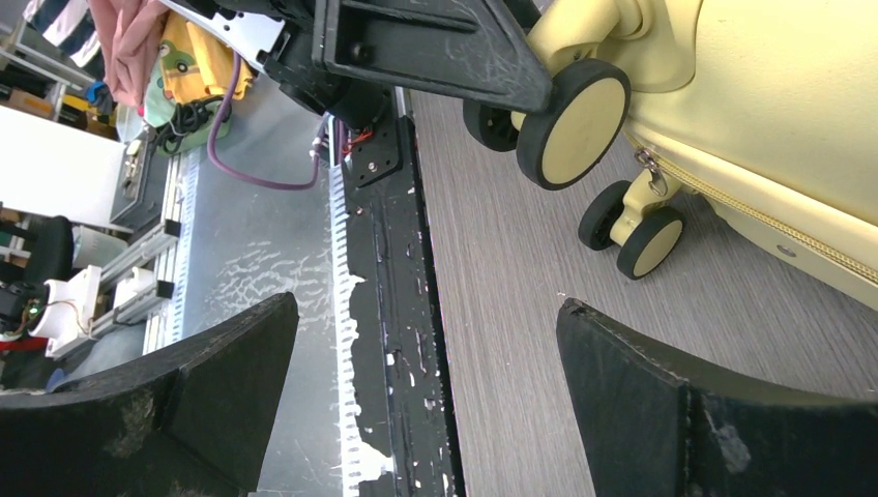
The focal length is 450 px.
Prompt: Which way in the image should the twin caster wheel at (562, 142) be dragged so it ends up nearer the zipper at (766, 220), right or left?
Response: right

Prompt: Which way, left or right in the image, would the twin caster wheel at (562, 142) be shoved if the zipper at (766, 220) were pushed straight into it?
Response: left

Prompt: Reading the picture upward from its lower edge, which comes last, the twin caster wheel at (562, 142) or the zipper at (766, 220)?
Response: the twin caster wheel

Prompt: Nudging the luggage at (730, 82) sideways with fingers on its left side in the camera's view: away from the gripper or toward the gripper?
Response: away from the gripper

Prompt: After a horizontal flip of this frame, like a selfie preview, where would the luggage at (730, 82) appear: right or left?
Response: left

